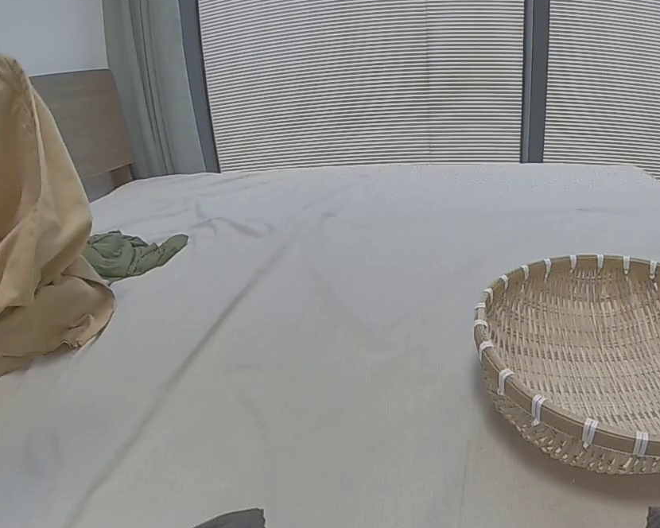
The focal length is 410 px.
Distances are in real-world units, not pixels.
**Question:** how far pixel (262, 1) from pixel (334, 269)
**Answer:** ~156 centimetres

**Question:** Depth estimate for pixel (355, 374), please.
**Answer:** Somewhere near 40 centimetres.

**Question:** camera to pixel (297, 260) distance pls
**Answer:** 70 centimetres or so.

